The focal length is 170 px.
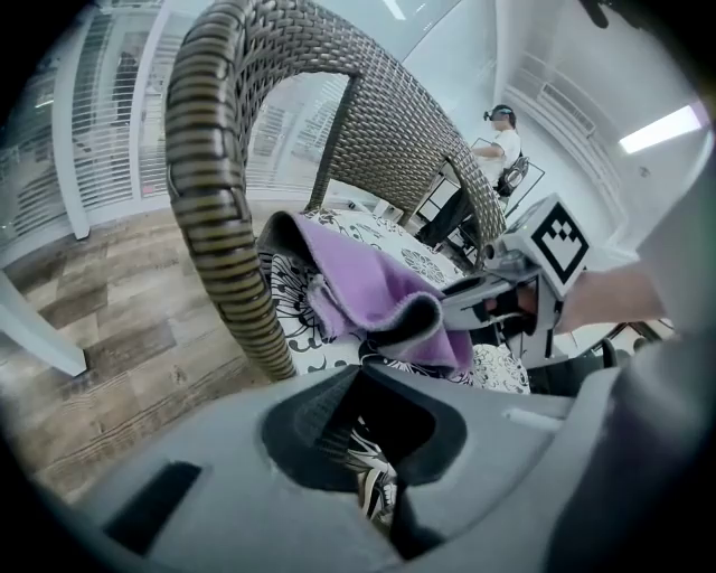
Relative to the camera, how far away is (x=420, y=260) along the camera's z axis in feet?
1.02

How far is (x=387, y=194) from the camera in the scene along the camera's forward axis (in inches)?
12.85

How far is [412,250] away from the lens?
0.32 metres

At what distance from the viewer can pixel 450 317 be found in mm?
148

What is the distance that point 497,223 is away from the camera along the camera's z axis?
327 mm

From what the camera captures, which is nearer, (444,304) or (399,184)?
(444,304)

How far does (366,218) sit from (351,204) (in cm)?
132.0

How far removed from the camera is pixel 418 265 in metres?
0.29

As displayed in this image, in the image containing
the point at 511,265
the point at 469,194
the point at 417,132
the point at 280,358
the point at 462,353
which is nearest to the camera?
the point at 280,358

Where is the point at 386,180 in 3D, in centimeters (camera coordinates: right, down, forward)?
(5.3, -20.7, 30.6)

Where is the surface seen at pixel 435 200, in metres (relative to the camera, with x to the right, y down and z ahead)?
(1.354, -1.490, 2.703)

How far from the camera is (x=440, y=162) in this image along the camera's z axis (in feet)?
1.03

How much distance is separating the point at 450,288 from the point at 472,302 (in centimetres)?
6.1

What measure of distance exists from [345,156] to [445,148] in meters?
0.25

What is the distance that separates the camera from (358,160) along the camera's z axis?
25.3 centimetres

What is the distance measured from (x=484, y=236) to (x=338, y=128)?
37.8cm

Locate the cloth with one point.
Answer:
(369, 292)

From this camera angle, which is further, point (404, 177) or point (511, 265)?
point (404, 177)
